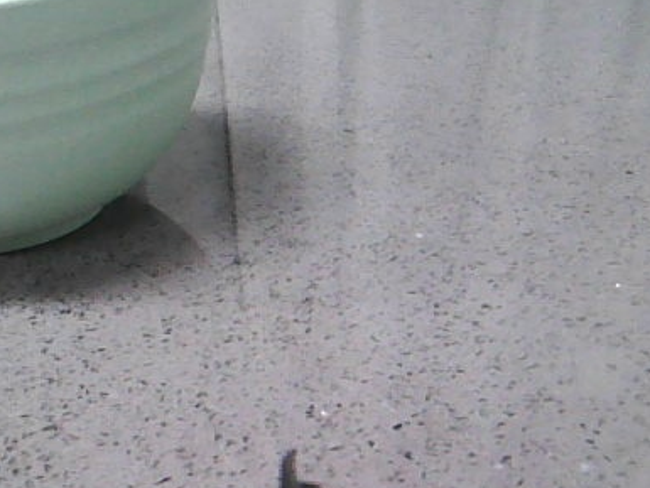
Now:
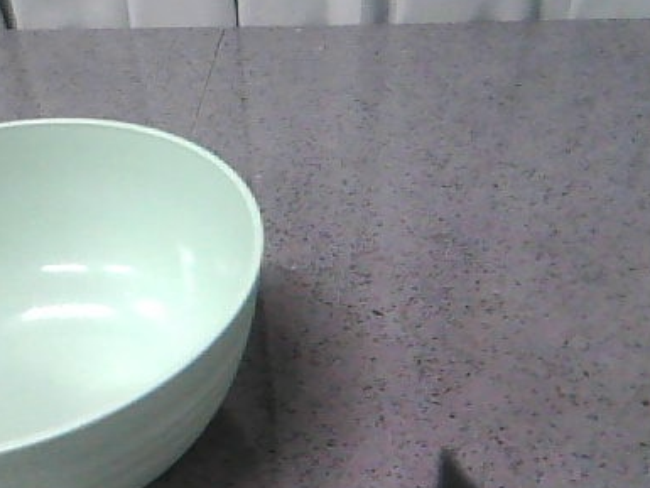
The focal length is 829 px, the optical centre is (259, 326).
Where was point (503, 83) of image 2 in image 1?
[474, 2]
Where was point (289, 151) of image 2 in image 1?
[261, 44]
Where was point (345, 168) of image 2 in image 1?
[317, 52]
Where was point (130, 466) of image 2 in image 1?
[70, 117]
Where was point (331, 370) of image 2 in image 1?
[299, 166]
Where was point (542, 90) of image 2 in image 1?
[513, 4]
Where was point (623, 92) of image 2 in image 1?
[592, 2]
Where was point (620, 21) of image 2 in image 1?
out of view
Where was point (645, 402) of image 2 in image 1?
[629, 172]
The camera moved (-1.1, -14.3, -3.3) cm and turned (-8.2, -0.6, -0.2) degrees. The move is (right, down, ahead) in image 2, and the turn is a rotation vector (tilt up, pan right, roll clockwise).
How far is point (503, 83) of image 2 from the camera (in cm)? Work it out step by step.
Match in image 1: (474, 2)
Lens distortion: small
Corrected for the turn = (474, 2) rotated by (8.2, 0.6, 0.2) degrees = (500, -144)
Shift in y = -144 - 83 = -227 px
Pixels from centre = -144 - 326 = -470 px
Depth = (focal length × move down - pixels from centre × move ahead) / shift = (829 × (-14.3) - (-470) × (-3.3)) / (-227) = (-11854.7 - 1551) / (-227) = -13405.7 / (-227) = 59.1 cm
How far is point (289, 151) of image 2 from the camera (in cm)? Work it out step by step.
Match in image 1: (261, 44)
Lens distortion: small
Corrected for the turn = (261, 44) rotated by (8.2, 0.6, 0.2) degrees = (271, -96)
Shift in y = -96 - 151 = -247 px
Pixels from centre = -96 - 326 = -422 px
Depth = (focal length × move down - pixels from centre × move ahead) / shift = (829 × (-14.3) - (-422) × (-3.3)) / (-247) = (-11854.7 - 1392.6) / (-247) = -13247.3 / (-247) = 53.6 cm
